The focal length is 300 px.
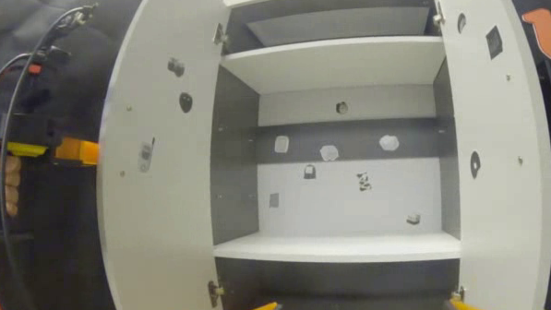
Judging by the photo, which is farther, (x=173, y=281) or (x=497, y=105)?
(x=173, y=281)

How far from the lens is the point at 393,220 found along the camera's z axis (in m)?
0.52

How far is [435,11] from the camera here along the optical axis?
0.41 meters

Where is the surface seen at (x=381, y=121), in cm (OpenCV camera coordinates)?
(20.6, -7.9, 55.1)

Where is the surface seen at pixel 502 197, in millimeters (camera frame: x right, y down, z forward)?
(198, 40, 200)

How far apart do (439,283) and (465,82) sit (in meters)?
0.48

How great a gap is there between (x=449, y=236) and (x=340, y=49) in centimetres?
39.8

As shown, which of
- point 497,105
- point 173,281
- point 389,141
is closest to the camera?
point 497,105

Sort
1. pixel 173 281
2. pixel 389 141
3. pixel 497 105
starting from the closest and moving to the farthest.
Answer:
1. pixel 497 105
2. pixel 173 281
3. pixel 389 141

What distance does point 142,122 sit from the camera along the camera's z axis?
358mm

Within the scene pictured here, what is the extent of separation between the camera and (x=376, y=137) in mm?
552

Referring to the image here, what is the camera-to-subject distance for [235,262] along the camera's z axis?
1.695 ft

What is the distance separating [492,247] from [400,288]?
0.38 metres

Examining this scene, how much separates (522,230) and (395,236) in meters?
0.33

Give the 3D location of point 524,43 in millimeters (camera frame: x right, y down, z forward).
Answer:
(180, -109, 152)

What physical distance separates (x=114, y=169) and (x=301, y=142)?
15.08 inches

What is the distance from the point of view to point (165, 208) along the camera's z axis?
38.2 cm

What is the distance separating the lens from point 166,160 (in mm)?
394

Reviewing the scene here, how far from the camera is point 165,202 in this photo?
38.3 centimetres

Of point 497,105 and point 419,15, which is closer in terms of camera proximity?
point 497,105

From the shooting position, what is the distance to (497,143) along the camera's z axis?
0.702 ft

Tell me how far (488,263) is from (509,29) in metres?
0.26

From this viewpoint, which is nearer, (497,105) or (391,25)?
(497,105)
